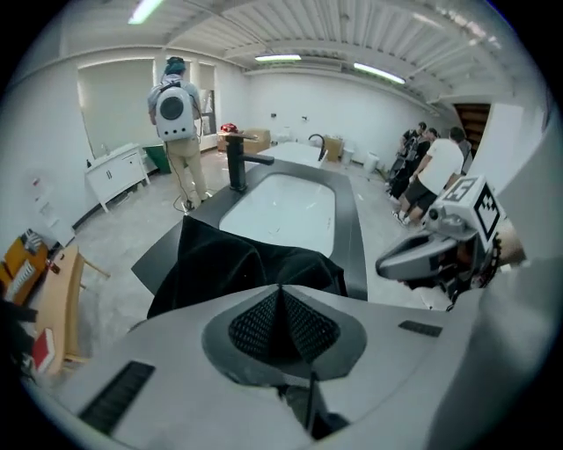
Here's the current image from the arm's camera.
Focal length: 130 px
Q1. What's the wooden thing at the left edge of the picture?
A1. It's a light wooden table or bench with angled legs.

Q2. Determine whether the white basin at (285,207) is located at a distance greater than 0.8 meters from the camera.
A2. no

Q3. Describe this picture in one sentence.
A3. A fisheye view of a white-walled room with a sink and black faucet in front, a black cloth over its near edge, and several people standing farther back.

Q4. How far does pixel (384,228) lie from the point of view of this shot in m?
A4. 1.64 meters

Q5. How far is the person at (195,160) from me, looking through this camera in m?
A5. 1.20 meters

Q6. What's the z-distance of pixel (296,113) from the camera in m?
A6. 3.70 meters

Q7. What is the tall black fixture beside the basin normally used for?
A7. It's a faucet, used to run water into the sink.

